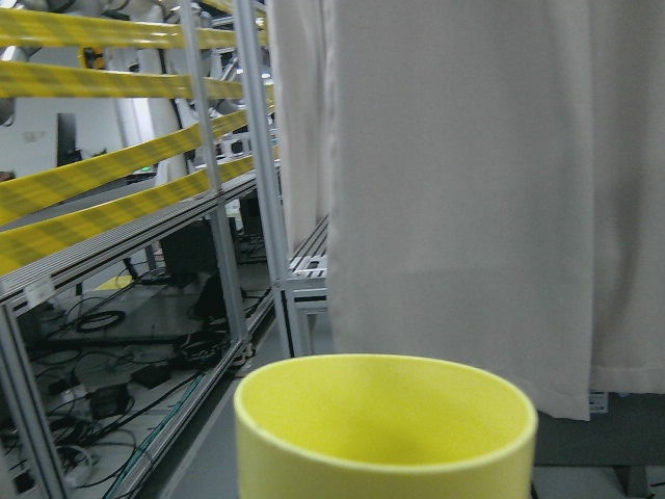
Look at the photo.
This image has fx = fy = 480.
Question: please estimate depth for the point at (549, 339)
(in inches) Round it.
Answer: Around 30 inches.

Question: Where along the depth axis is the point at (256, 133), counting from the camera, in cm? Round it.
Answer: 83 centimetres, roughly.

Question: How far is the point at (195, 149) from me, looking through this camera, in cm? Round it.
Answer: The camera is 198 centimetres from the point at (195, 149).

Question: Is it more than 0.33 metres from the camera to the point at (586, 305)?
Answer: yes

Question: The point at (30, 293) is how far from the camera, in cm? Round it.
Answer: Maybe 110 centimetres.

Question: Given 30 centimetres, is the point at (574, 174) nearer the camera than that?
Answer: no

